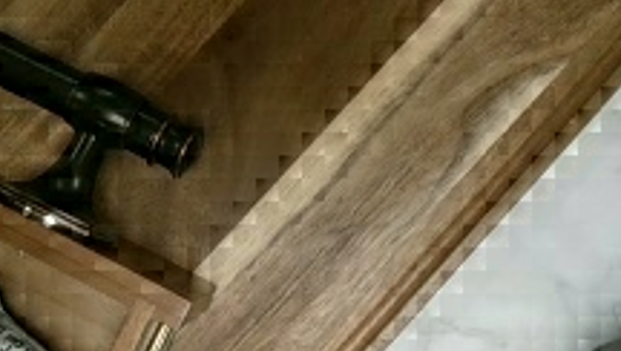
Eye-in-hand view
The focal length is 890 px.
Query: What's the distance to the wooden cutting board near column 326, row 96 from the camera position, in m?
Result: About 0.426 metres from the camera.
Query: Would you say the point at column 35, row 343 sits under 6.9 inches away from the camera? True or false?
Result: false
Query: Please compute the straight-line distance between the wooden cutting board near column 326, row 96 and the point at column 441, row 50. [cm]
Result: Looks like 5.9 centimetres.
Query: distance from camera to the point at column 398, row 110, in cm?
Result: Its depth is about 42.6 centimetres.
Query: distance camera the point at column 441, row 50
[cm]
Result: Roughly 42.7 centimetres from the viewpoint.
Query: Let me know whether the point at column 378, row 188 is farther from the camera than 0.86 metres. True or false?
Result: false
